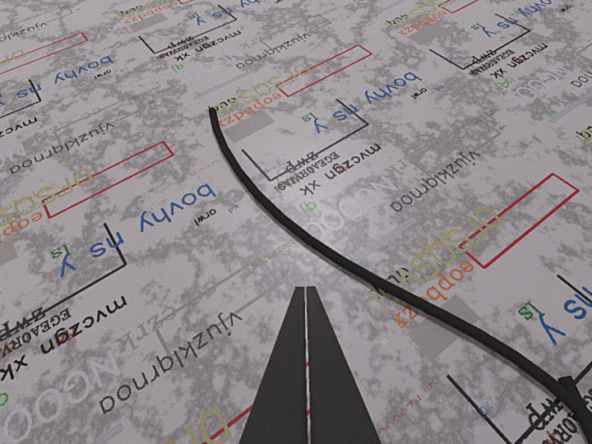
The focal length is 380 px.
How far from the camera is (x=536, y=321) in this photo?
8.73 inches

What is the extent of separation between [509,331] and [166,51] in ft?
1.308

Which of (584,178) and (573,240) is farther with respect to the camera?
(584,178)

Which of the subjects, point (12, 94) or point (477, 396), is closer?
point (477, 396)

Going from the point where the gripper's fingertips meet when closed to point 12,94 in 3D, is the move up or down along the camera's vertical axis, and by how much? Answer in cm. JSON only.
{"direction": "up", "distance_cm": 15.8}

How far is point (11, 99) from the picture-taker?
364 millimetres

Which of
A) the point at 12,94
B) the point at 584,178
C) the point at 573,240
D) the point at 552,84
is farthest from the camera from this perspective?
the point at 12,94

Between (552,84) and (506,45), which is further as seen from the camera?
(506,45)

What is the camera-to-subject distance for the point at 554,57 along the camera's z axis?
35.8 centimetres

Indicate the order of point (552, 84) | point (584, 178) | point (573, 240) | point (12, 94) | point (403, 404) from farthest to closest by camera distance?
point (12, 94), point (552, 84), point (584, 178), point (573, 240), point (403, 404)

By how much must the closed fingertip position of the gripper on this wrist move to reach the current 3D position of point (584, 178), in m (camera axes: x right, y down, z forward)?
(0.209, -0.065, 0.113)

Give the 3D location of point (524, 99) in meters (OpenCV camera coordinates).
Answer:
(0.200, -0.106, 0.327)

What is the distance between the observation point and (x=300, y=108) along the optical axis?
336mm

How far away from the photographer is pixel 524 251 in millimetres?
247

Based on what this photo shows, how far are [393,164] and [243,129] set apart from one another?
130 mm

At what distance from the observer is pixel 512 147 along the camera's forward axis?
29.8 cm

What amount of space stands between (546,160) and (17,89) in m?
0.483

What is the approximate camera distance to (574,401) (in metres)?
0.192

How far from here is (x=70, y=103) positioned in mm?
356

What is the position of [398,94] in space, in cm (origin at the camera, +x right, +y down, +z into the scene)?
(9.3, -11.5, 33.9)

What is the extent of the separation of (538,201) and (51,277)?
1.126ft

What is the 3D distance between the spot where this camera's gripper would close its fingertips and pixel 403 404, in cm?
9.1

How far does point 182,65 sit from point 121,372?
29.6 centimetres

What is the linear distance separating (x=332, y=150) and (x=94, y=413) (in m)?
0.238

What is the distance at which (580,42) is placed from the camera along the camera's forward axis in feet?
1.210

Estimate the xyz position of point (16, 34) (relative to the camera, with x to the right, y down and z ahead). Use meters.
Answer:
(-0.319, -0.214, 0.429)
